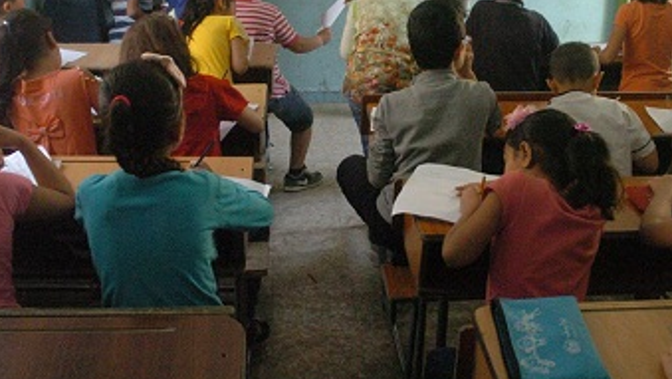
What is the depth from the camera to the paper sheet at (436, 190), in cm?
186.3
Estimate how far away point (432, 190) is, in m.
1.857
